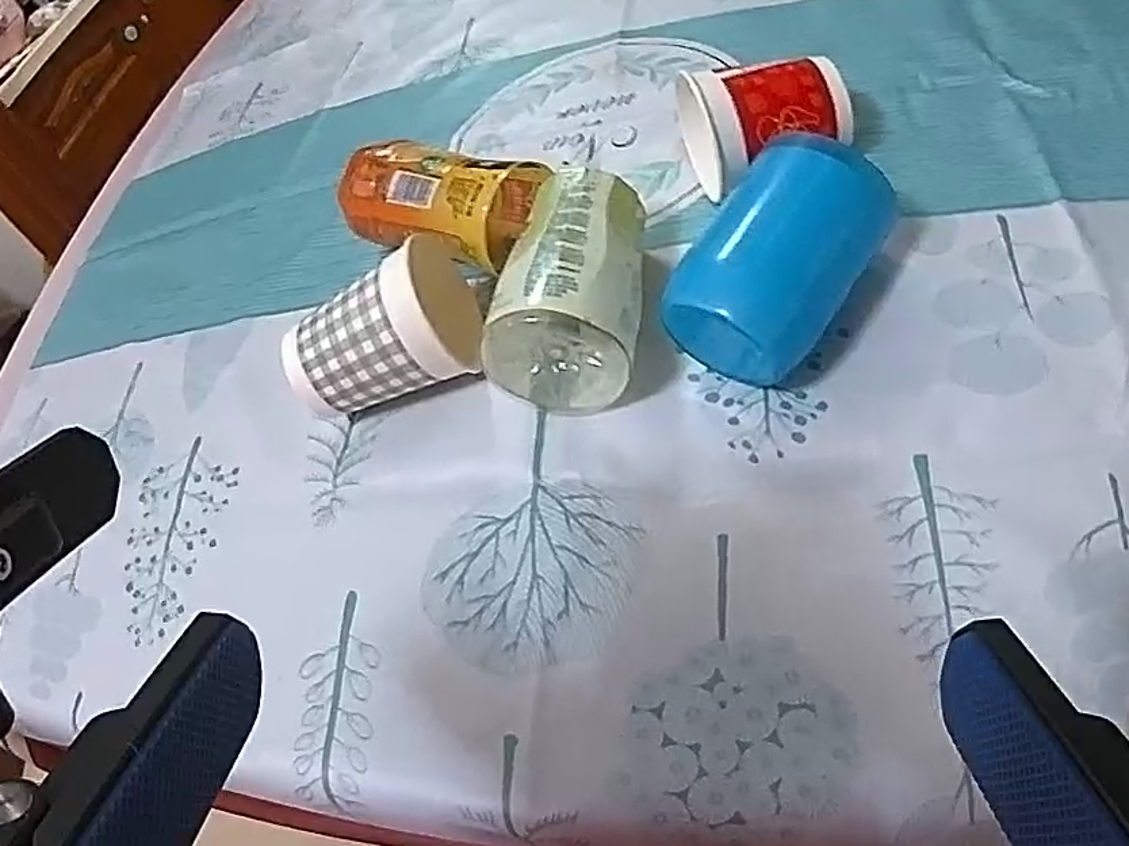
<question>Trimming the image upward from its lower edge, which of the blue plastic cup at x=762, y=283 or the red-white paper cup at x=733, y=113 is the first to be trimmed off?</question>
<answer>the blue plastic cup</answer>
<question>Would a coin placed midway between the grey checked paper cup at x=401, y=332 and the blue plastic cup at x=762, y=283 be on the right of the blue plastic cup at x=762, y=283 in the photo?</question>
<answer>no</answer>
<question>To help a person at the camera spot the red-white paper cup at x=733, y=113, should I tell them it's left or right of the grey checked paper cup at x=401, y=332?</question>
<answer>right</answer>
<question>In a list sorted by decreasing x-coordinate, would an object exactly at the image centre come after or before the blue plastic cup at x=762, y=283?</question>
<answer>after</answer>
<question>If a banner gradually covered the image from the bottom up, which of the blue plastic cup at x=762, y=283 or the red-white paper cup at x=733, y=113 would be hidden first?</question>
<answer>the blue plastic cup</answer>
